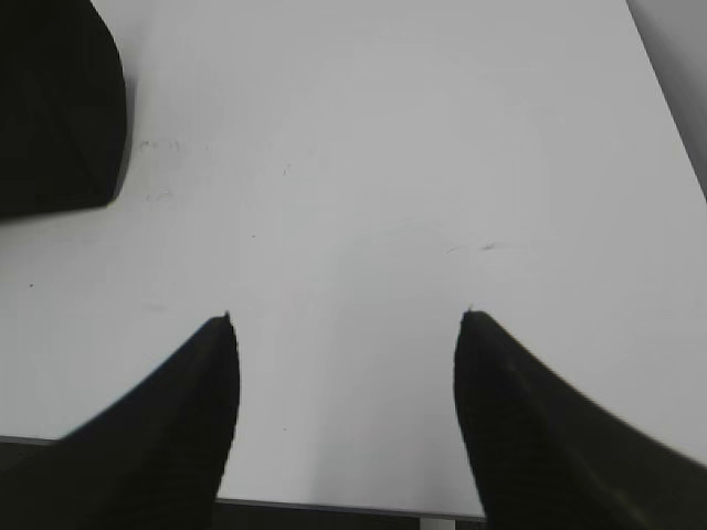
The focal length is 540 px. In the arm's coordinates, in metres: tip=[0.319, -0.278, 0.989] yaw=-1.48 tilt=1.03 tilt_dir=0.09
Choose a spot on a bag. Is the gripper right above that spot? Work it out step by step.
Bag: at (55, 110)
Where the gripper would land: (342, 513)
Error right in the image ≈ -0.182 m
Error up in the image ≈ 0.224 m
Image right, in the arm's axes = (cos(yaw), sin(yaw)) = (cos(-1.48), sin(-1.48)) = (0.091, -0.996)
Image up, in the arm's axes = (-sin(yaw), cos(yaw)) = (0.996, 0.091)
Move = error right · image right + error up · image up = -0.182 · (0.091, -0.996) + 0.224 · (0.996, 0.091) = (0.207, 0.202) m
Target = tip + move = (0.319, -0.278) + (0.207, 0.202) = (0.526, -0.076) m
Length of the move = √(0.207² + 0.202²) = 0.289 m
Lined up (within 0.02 m)? 0.289 ≥ 0.02, so no
